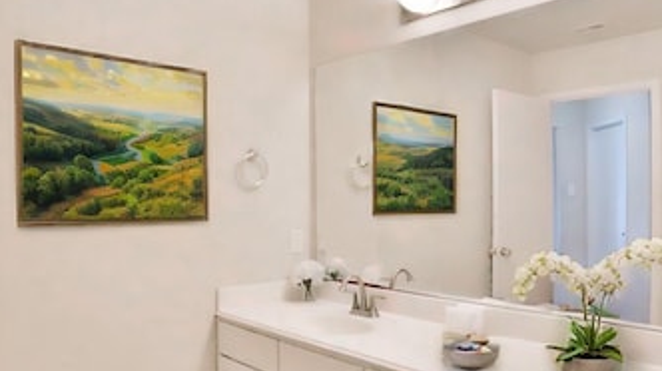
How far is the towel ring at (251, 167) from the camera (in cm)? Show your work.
Opposite edges: (251, 148), (251, 191)
True size ~ 20.7 cm
Size in pixels = 191 - 148 = 43 px
Focal length ~ 570 px
Depth = focal length * true size / size in pixels = 570 * 20.7 / 43 = 274.4 cm
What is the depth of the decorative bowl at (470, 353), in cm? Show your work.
Opposite edges: (442, 354), (498, 354)
True size ~ 17.1 cm
Size in pixels = 498 - 442 = 56 px
Depth = focal length * true size / size in pixels = 570 * 17.1 / 56 = 174.1 cm
